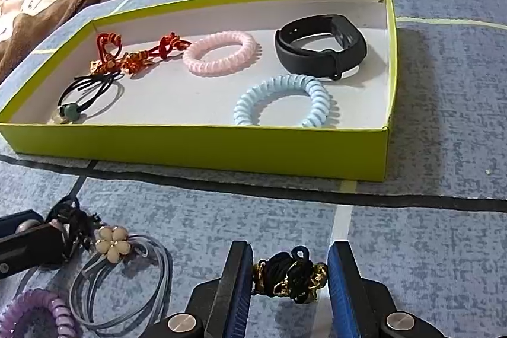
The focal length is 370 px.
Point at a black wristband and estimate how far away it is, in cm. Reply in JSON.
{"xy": [327, 64], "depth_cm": 20.6}
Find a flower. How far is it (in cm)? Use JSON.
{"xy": [112, 244], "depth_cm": 14.7}
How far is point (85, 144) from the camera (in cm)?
19.1
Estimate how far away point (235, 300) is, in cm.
8.9
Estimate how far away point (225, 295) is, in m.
0.089
